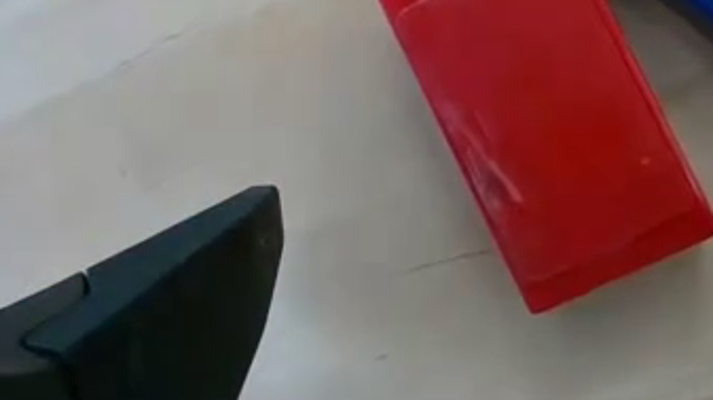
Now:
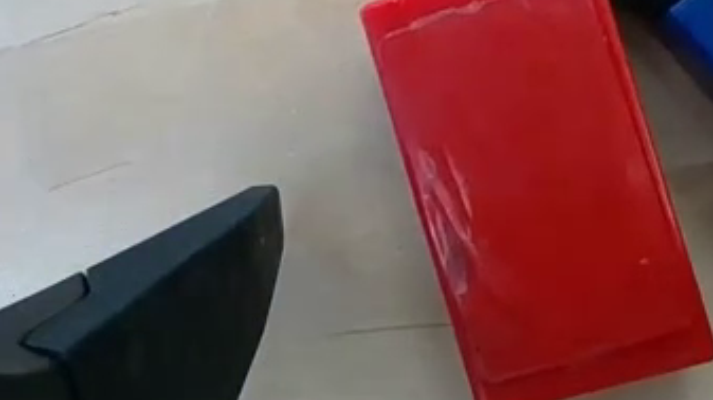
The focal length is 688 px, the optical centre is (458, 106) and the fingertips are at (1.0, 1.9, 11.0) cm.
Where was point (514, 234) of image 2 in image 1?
[533, 157]
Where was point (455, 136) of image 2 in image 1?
[472, 84]
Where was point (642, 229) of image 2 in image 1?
[639, 135]
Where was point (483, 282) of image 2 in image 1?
[514, 201]
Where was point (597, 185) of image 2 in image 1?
[595, 104]
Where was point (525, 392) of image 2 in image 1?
[564, 286]
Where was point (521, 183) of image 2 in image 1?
[532, 113]
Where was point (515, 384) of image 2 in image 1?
[554, 281]
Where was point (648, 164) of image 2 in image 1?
[635, 79]
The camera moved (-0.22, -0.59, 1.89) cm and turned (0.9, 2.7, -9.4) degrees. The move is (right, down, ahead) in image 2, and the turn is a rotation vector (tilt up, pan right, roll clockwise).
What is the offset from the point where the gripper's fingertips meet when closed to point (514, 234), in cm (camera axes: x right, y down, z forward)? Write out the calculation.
Match in image 1: (533, 157)
Lens distortion: small
Without the rotation = (533, 157) rotated by (-0.9, -2.7, 9.4) degrees = (490, 177)
Disparity in y = 177 - 234 = -57 px
Pixels from centre = 177 - 106 = 71 px
Depth = (focal length × move down - pixels from centre × move ahead) / disparity = (688 × (-0.59) - 71 × 1.89) / (-57) = (-405.92 - 134.19) / (-57) = -540.11 / (-57) = 9.5 cm
Right of the camera = (x - centre x) × depth / focal length = (514 - 458) × 9.5 / 688 = 0.8 cm
Down from the camera = (y - centre y) × depth / focal length = (234 - 106) × 9.5 / 688 = 1.8 cm
Offset = (right, down, depth) - fingertips = (0.8, 1.8, 9.5) - (1.0, 1.9, 11.0) = (-0.2, -0.1, -1.5) cm
Would the fingertips close on that exact spot? yes
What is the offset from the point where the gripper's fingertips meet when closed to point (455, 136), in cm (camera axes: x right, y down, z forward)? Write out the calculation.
Match in image 1: (472, 84)
Lens distortion: small
Without the rotation = (472, 84) rotated by (-0.9, -2.7, 9.4) degrees = (442, 95)
Disparity in y = 95 - 136 = -41 px
Pixels from centre = 95 - 106 = -11 px
Depth = (focal length × move down - pixels from centre × move ahead) / disparity = (688 × (-0.59) - (-11) × 1.89) / (-41) = (-405.92 - (-20.79)) / (-41) = -385.13 / (-41) = 9.4 cm
Right of the camera = (x - centre x) × depth / focal length = (455 - 458) × 9.4 / 688 = 0.0 cm
Down from the camera = (y - centre y) × depth / focal length = (136 - 106) × 9.4 / 688 = 0.4 cm
Offset = (right, down, depth) - fingertips = (0.0, 0.4, 9.4) - (1.0, 1.9, 11.0) = (-1.0, -1.5, -1.6) cm
Would the fingertips close on that exact spot? no
